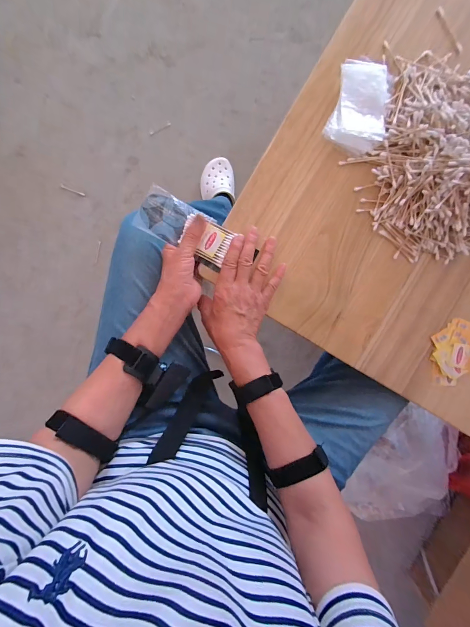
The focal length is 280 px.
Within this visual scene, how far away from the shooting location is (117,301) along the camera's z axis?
0.419m

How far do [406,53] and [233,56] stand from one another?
0.653 m

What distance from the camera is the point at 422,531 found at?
1037 millimetres

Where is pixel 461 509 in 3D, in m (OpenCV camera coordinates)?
(0.785, 0.677, 0.975)

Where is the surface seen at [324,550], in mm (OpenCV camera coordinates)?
(86, 227, 270)

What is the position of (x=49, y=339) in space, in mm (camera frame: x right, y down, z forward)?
(-574, 80, 872)

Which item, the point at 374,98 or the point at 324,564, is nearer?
the point at 324,564

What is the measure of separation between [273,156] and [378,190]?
0.552 feet

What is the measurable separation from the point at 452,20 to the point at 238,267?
49.9 centimetres

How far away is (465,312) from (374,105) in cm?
35.3

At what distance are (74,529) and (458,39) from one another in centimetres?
76.7

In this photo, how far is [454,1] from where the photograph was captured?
0.425m

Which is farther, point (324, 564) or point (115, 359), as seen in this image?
point (115, 359)

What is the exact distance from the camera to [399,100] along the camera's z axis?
420mm

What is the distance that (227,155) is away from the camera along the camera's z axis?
0.907 metres

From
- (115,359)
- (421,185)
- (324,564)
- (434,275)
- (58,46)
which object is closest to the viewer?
(324,564)

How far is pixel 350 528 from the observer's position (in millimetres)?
281

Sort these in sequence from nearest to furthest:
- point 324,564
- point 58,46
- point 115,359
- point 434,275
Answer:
point 324,564
point 115,359
point 434,275
point 58,46

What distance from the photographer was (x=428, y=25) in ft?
1.396

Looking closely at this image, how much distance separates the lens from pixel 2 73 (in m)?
0.815

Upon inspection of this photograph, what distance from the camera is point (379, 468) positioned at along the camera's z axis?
673 millimetres

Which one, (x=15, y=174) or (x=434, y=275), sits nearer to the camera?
(x=434, y=275)

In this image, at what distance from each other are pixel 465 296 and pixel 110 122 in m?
0.988
